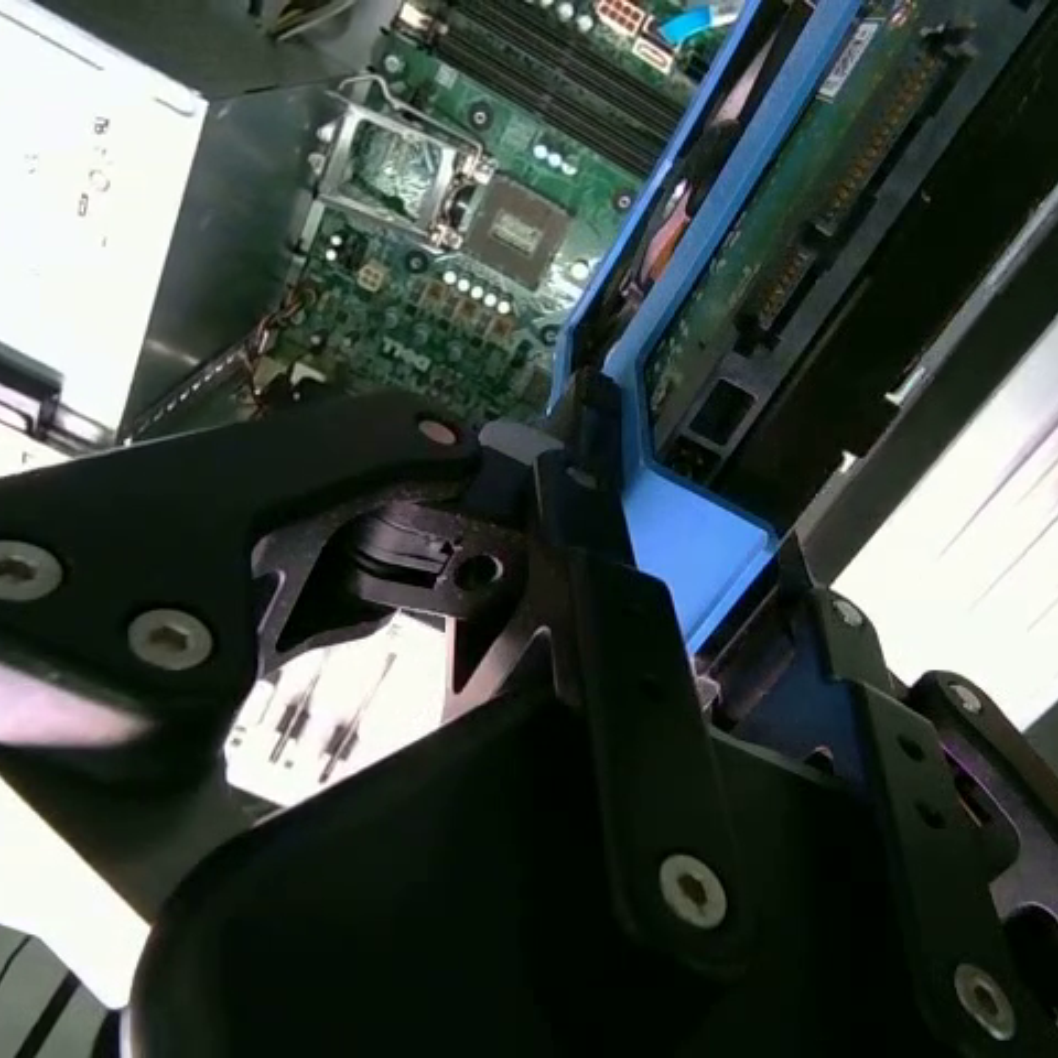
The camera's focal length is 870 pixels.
To pick up the processor chip at pixel (519, 232), how wide is it across (mm)? 41 millimetres.
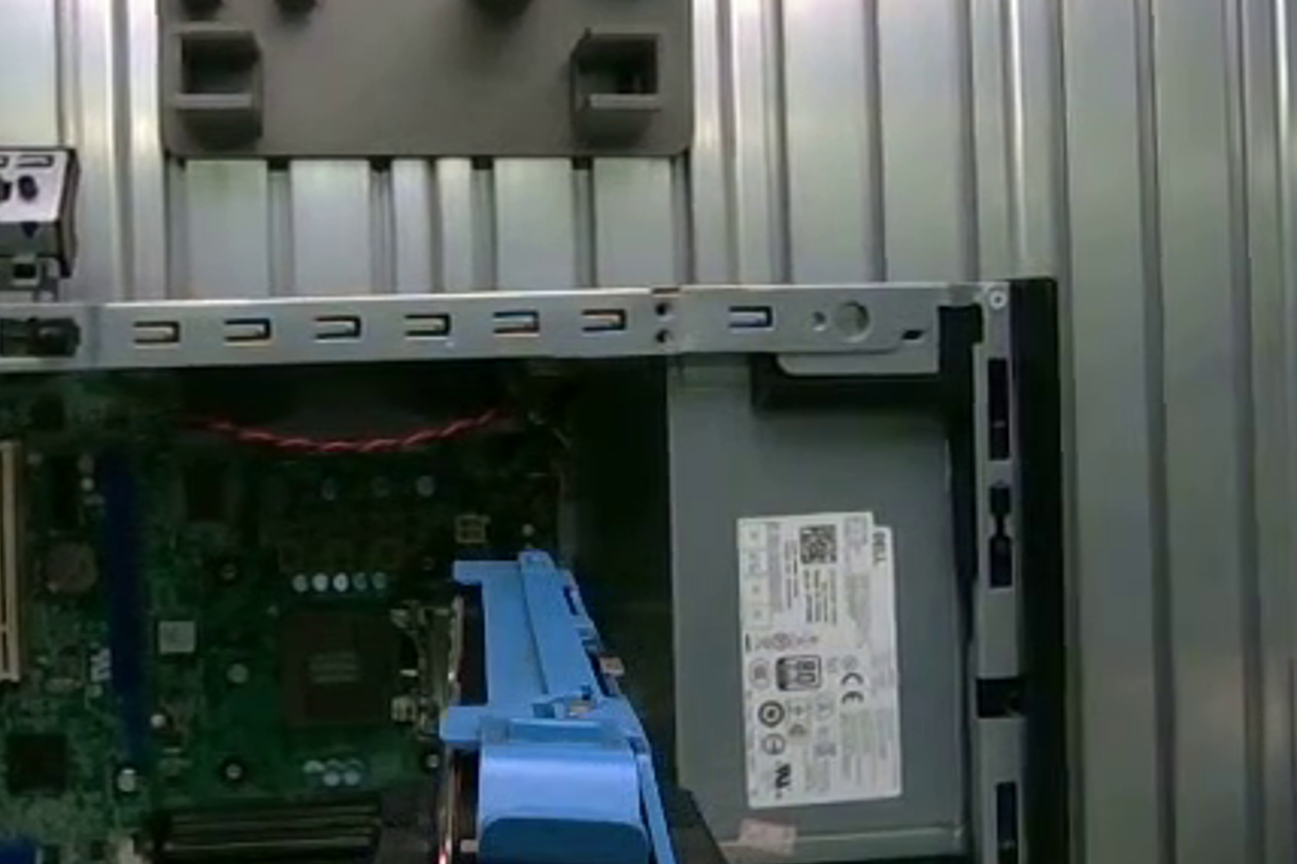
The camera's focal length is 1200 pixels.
To pick up the white sticker at pixel (819, 574), how wide is it across (mm)? 41 millimetres.
